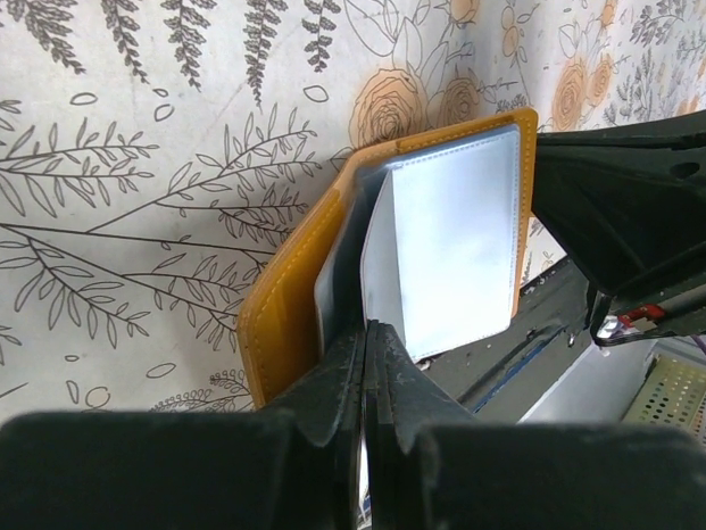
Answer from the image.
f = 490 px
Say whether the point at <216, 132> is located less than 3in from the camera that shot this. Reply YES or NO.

NO.

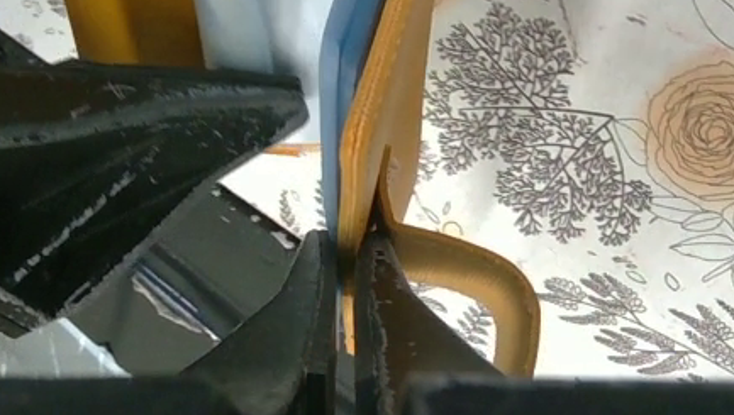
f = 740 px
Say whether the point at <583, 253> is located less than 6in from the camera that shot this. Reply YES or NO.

NO.

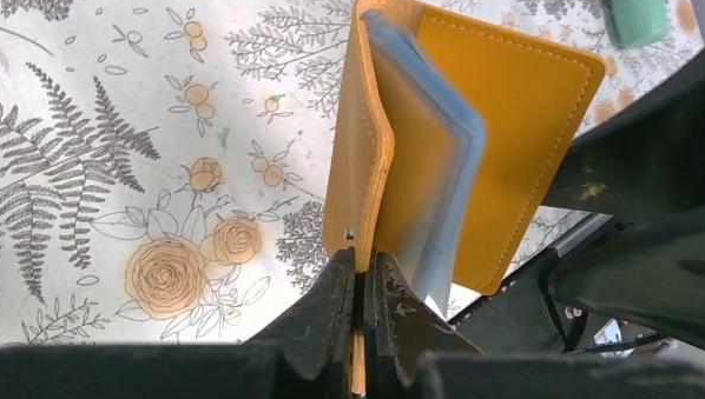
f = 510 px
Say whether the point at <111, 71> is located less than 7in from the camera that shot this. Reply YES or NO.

NO.

